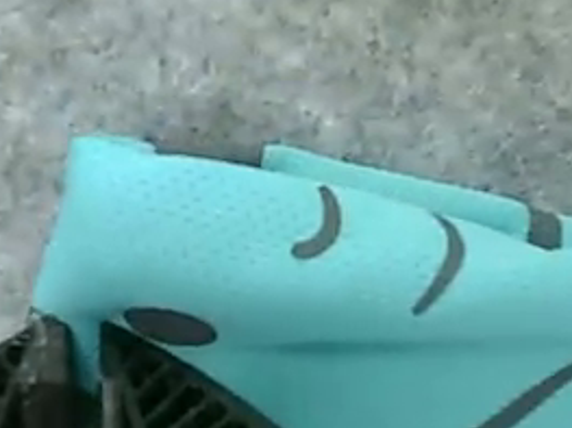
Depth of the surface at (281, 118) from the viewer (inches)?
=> 4.9 in.
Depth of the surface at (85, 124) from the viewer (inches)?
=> 4.7 in.
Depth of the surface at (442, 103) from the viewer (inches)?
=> 5.1 in.
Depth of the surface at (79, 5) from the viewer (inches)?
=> 4.6 in.
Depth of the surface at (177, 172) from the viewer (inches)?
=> 4.5 in.
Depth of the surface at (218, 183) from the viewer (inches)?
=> 4.5 in.
